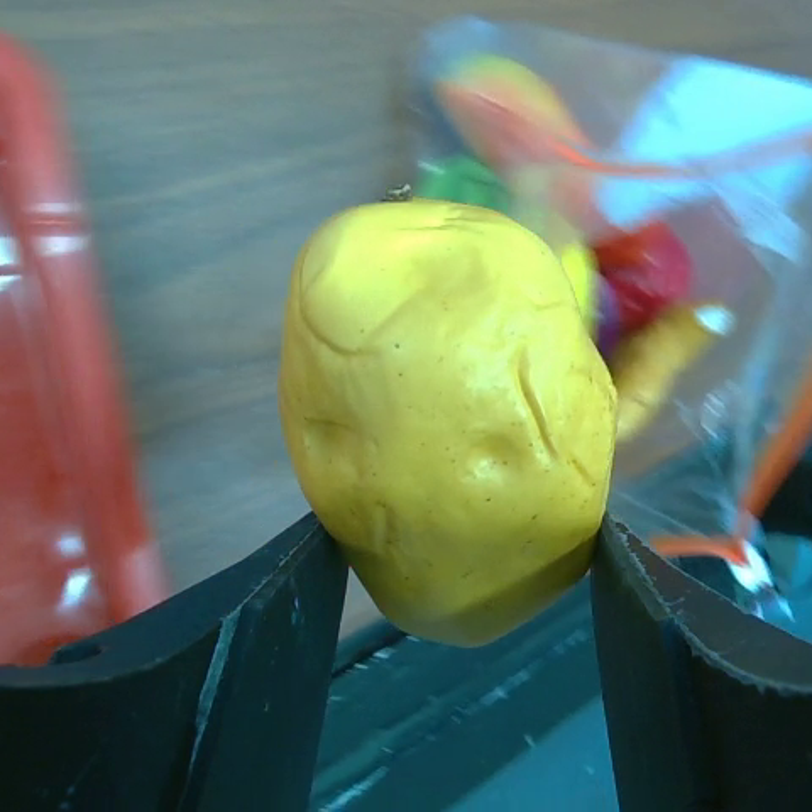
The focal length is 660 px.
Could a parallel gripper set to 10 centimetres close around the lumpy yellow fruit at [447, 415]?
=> Yes
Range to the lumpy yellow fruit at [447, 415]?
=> 10.5 centimetres
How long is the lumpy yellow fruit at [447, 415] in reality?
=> 8.4 centimetres
